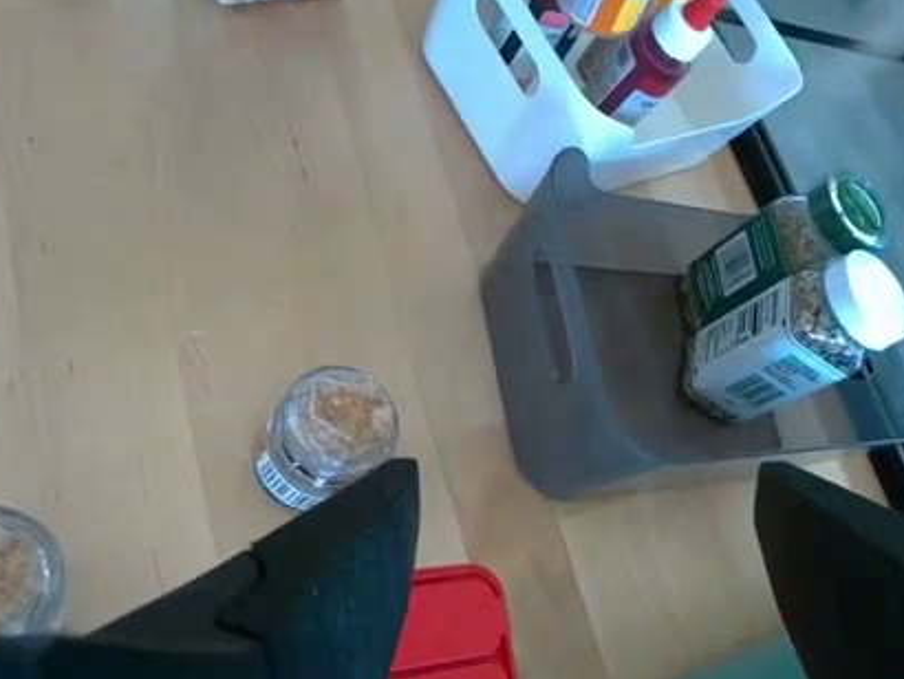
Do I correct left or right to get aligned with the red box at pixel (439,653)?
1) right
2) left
2
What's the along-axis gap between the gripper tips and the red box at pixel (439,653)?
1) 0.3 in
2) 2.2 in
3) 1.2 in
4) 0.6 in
2
